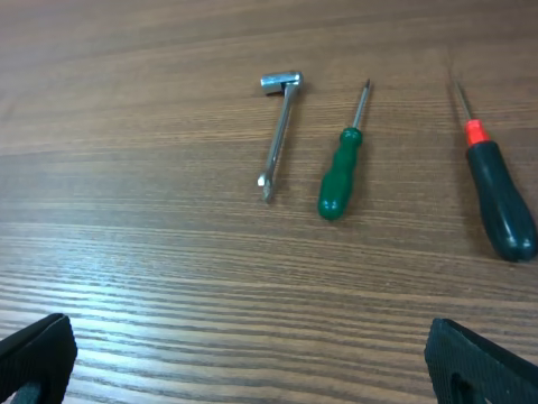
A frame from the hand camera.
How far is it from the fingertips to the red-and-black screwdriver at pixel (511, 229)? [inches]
6

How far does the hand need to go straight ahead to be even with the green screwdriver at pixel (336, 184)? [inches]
5

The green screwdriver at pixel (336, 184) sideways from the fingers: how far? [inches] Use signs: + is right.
2

